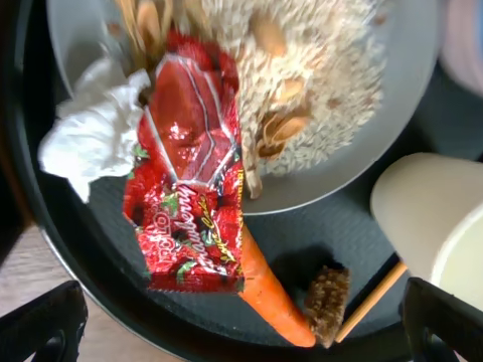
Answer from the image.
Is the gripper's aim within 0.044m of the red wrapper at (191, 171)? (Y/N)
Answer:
Y
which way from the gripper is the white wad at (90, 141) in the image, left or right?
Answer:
Left
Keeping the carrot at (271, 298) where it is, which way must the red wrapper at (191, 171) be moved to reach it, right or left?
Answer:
Right
